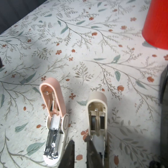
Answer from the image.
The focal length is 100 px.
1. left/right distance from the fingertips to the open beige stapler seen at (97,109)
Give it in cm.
1.9 cm right
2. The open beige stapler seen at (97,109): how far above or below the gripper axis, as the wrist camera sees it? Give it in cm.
1.9 cm up
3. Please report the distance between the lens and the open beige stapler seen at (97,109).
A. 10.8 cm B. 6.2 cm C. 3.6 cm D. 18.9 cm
A. 10.8 cm
